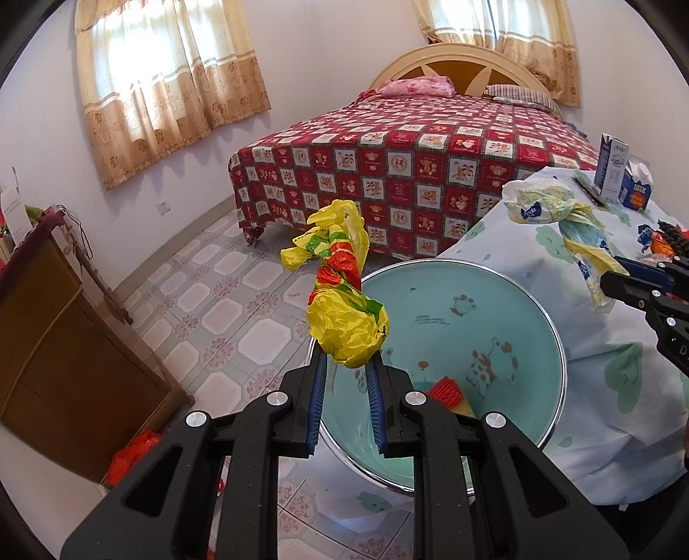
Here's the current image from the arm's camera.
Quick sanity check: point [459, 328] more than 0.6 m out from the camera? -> no
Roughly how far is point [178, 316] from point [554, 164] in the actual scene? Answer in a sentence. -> I'd say 1.633 m.
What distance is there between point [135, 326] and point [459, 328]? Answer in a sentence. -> It's about 1.626 m.
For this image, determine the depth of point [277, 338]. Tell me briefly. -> 0.990 m.
